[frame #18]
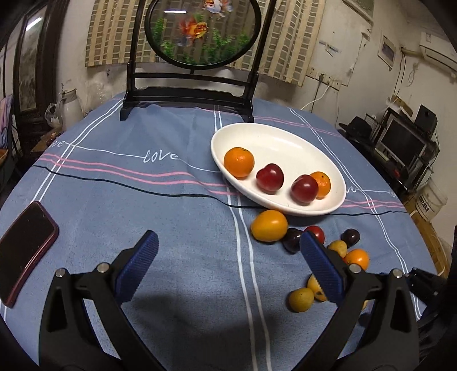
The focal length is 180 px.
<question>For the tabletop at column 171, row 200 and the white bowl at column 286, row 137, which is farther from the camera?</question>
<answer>The white bowl.</answer>
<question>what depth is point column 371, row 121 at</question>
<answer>107.8 cm.</answer>
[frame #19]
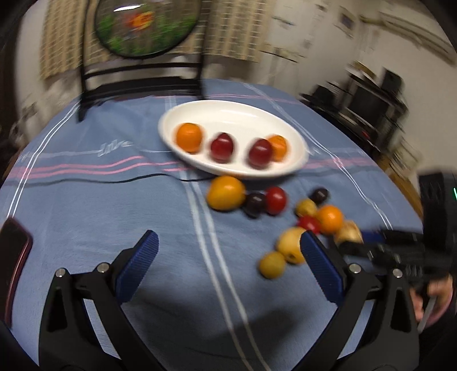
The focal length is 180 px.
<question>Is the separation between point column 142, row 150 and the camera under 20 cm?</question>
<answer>No.</answer>
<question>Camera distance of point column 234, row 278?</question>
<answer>14.3 cm.</answer>
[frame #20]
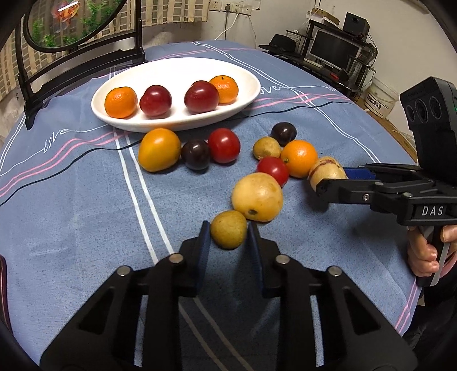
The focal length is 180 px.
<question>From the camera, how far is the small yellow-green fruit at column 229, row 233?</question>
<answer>10.7 cm.</answer>
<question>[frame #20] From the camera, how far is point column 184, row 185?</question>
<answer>14.9 cm.</answer>
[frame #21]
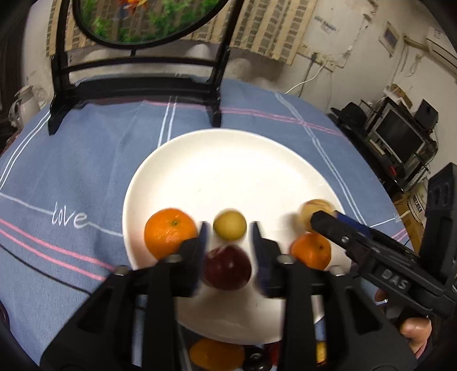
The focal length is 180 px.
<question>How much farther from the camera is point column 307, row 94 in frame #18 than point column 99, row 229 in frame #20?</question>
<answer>95.4 cm.</answer>
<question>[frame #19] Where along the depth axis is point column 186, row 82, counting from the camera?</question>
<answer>43.3 cm.</answer>
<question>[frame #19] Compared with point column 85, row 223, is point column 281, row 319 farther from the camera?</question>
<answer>No.</answer>
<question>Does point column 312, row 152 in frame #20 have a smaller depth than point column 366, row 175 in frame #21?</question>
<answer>Yes.</answer>
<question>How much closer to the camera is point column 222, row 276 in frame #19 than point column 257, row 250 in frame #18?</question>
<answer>4.1 cm.</answer>
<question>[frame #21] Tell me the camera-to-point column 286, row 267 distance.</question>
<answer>7.0 cm.</answer>
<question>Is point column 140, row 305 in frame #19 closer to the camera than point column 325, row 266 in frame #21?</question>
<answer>Yes.</answer>
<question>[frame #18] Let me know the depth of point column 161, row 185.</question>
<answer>22.6 cm.</answer>
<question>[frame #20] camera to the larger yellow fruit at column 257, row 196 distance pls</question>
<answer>11.7 cm.</answer>
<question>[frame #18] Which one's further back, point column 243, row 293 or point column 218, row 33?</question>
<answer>Point column 218, row 33.</answer>
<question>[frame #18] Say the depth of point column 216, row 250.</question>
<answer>17.7 cm.</answer>
